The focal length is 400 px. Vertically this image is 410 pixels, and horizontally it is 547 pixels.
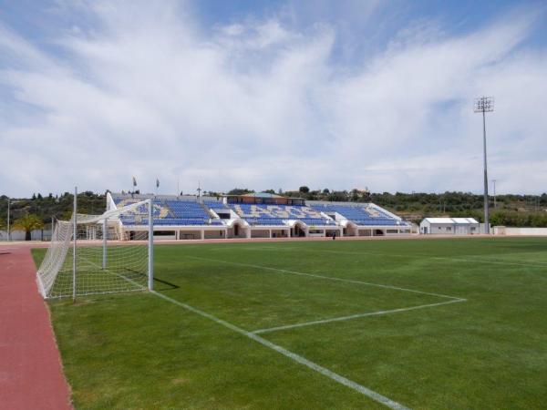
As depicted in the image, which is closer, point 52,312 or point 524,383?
point 524,383

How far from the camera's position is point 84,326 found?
788 cm

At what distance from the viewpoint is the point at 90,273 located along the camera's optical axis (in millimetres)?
16391

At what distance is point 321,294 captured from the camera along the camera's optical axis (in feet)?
36.4

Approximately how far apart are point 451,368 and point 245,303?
548 centimetres

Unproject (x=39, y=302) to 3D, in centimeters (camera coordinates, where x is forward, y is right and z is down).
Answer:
(1059, -619, 259)

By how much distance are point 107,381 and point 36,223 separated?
222 ft

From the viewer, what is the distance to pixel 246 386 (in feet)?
15.7

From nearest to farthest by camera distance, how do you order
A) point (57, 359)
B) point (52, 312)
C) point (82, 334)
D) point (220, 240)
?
1. point (57, 359)
2. point (82, 334)
3. point (52, 312)
4. point (220, 240)

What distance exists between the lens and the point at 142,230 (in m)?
53.7

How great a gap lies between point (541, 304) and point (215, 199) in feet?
219

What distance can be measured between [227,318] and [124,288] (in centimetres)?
570

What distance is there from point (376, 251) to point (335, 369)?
24791mm

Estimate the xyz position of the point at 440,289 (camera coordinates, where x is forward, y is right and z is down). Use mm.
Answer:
(11961, 5000, 2520)

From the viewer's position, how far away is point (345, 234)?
74.5 m

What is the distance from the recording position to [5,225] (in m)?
68.2

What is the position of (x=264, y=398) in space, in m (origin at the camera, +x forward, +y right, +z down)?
(4.45, -0.10, 2.15)

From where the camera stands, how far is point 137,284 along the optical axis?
13.2 m

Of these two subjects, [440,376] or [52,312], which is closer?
[440,376]

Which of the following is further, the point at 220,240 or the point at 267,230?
the point at 267,230

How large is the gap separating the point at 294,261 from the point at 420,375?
16223mm

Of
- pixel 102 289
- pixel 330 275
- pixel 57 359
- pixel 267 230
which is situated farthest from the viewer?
pixel 267 230

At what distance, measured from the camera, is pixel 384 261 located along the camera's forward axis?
21000mm
